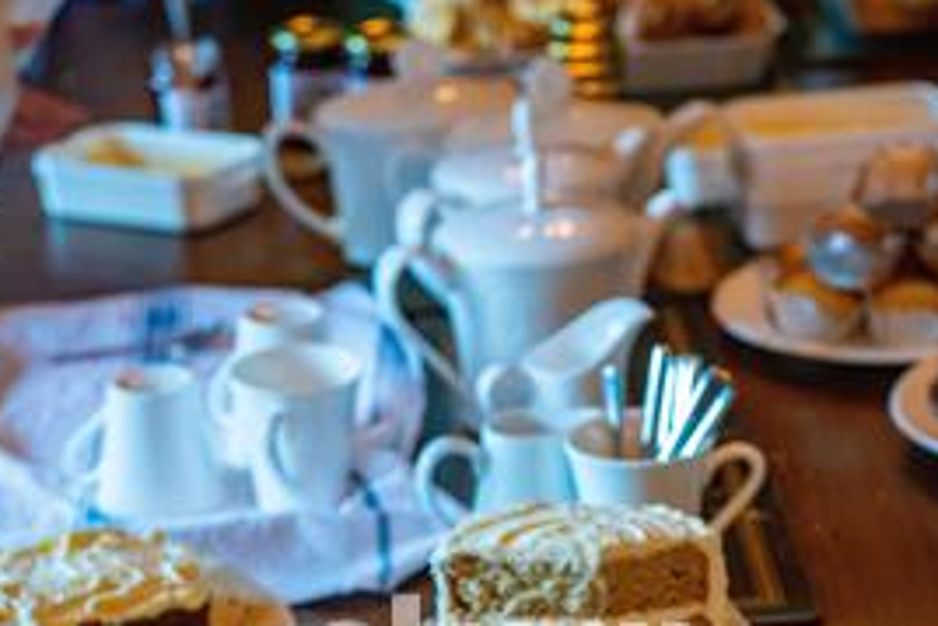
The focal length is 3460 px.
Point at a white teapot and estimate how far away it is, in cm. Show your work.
Location: (512, 274)
Edge pixels: (383, 309), (663, 232)
Apparent size = √((663 - 383)² + (309 - 232)²) = 290 px
Real size ≈ 21.3 cm
Depth = focal length · real size / apparent size = 3460 · 21.3 / 290 = 254.1 cm
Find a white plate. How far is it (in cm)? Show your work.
Location: (768, 337)
Edge pixels: (712, 299), (925, 358)
Apparent size = √((925 - 712)² + (358 - 299)²) = 221 px
Real size ≈ 17.4 cm
Depth = focal length · real size / apparent size = 3460 · 17.4 / 221 = 272.4 cm
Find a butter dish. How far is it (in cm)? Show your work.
Location: (148, 176)
Edge pixels: (36, 176), (260, 180)
Apparent size = √((260 - 36)² + (180 - 176)²) = 224 px
Real size ≈ 19.5 cm
Depth = focal length · real size / apparent size = 3460 · 19.5 / 224 = 301.2 cm
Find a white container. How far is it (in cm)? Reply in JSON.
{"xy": [824, 148], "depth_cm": 283.9}
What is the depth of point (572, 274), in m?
2.52
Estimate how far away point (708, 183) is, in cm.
289.7
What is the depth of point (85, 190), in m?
3.01
